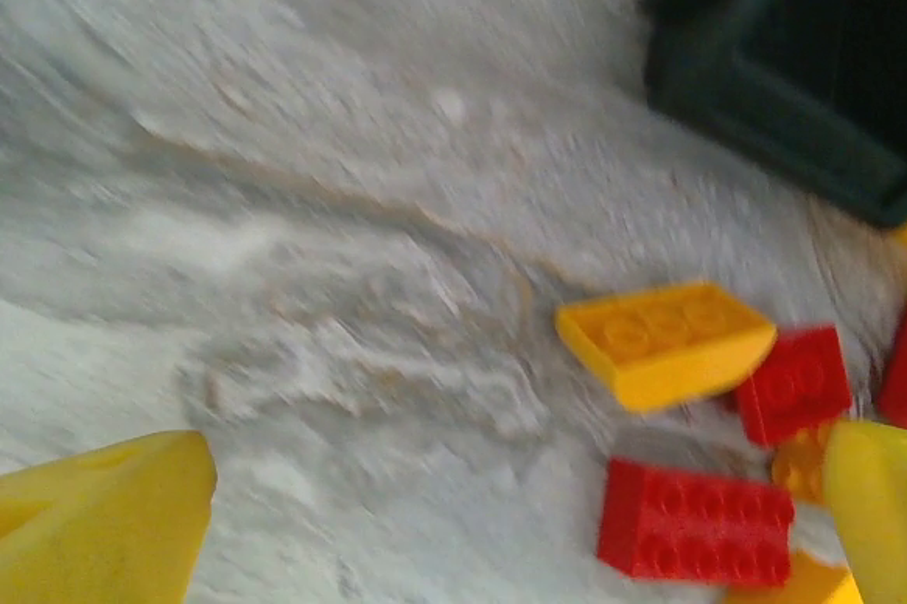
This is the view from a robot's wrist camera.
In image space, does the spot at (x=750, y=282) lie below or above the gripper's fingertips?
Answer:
above
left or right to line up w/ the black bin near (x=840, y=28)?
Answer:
right
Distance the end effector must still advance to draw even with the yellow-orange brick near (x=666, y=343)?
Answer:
approx. 82mm
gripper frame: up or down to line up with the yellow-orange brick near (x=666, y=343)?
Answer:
down
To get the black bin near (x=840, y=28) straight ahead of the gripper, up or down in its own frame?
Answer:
up
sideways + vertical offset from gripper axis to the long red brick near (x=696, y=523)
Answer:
57mm right / 91mm down
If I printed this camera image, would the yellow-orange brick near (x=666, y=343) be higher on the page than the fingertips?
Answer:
yes
